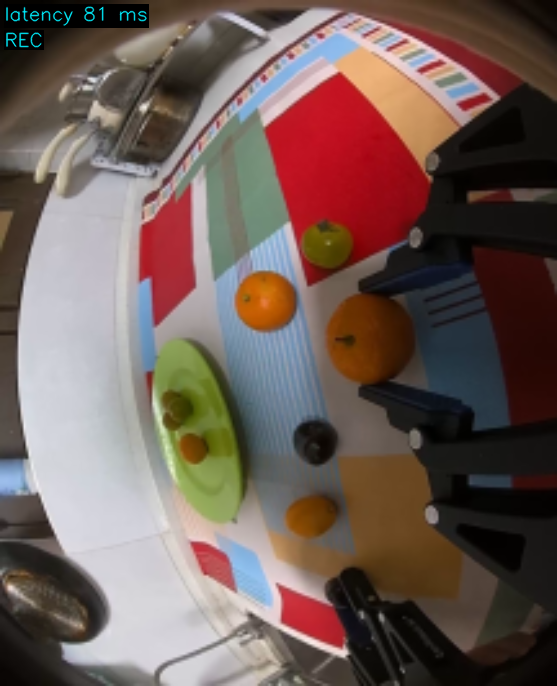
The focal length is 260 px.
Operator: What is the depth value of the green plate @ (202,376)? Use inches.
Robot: 9.7 inches
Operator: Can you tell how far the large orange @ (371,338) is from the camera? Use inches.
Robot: 3.9 inches
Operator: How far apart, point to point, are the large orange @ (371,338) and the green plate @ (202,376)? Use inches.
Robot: 7.6 inches
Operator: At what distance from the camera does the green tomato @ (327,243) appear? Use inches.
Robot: 5.4 inches
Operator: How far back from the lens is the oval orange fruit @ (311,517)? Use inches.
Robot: 5.6 inches
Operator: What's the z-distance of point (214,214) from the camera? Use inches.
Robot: 10.3 inches
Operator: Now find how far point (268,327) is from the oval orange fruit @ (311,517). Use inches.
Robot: 5.1 inches
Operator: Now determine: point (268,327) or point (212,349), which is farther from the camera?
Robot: point (212,349)
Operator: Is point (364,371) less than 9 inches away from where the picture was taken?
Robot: yep
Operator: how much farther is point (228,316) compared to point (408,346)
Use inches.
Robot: 5.3 inches
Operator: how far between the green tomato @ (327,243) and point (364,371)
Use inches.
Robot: 2.9 inches
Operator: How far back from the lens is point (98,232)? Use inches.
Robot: 14.6 inches
